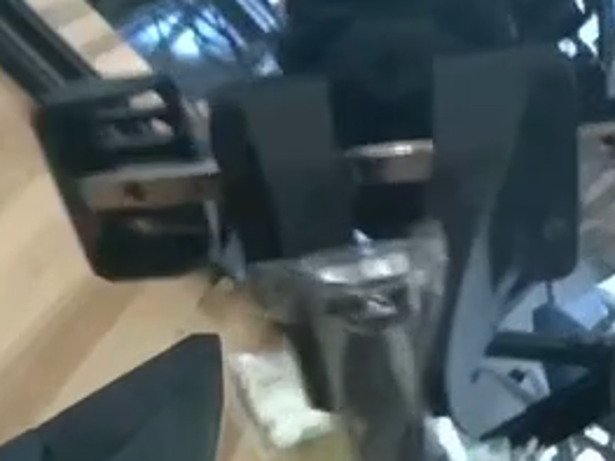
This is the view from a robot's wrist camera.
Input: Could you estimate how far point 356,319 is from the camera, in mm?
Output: It's about 118 mm away.
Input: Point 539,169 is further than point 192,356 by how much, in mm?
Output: Approximately 69 mm.
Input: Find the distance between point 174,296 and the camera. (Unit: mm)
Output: 639 mm, roughly.
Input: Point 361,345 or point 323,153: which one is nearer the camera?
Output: Point 361,345 is in front.
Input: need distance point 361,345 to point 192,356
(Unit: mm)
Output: Straight line: 32 mm.
